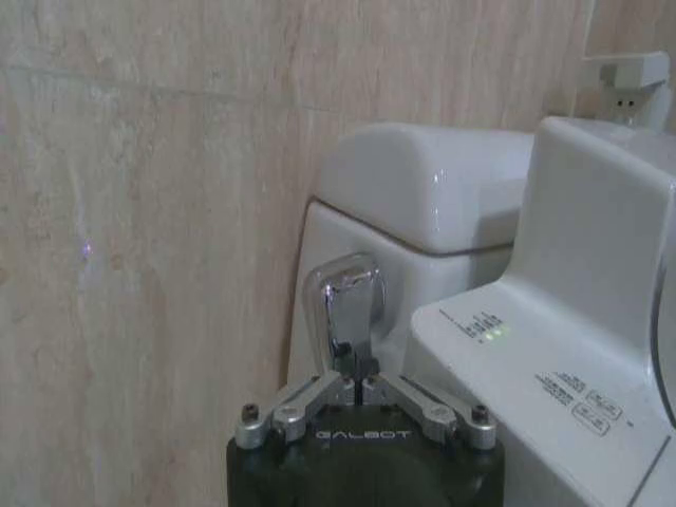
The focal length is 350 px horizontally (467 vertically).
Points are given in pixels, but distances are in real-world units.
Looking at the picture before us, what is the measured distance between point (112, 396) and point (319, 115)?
0.847ft

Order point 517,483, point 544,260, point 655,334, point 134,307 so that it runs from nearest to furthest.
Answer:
1. point 517,483
2. point 655,334
3. point 544,260
4. point 134,307

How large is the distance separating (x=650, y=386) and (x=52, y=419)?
368 mm

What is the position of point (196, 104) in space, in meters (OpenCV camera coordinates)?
(-0.115, -0.093, 0.274)

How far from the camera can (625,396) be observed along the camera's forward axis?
6.11 inches

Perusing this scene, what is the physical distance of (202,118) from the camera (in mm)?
278

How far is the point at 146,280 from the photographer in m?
0.270

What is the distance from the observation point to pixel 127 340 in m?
0.268

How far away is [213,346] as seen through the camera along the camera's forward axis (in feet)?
1.033

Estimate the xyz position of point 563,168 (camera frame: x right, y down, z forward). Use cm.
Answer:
(12.5, -3.8, 19.1)

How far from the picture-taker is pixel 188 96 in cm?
27.0

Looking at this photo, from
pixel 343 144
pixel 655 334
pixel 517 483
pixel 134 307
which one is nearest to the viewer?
pixel 517 483

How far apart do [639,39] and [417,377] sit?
78.5cm

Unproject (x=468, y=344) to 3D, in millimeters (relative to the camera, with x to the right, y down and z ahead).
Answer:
(62, 31, 166)

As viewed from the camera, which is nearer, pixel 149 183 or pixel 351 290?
pixel 351 290

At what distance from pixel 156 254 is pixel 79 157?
0.230ft

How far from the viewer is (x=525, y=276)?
0.706 feet

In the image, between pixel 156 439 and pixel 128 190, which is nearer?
pixel 128 190

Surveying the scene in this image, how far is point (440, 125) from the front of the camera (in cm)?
46.9

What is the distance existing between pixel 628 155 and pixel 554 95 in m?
0.598

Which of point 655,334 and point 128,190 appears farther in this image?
point 128,190

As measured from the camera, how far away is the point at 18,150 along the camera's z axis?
0.705 ft

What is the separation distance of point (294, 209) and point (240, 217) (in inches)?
2.26
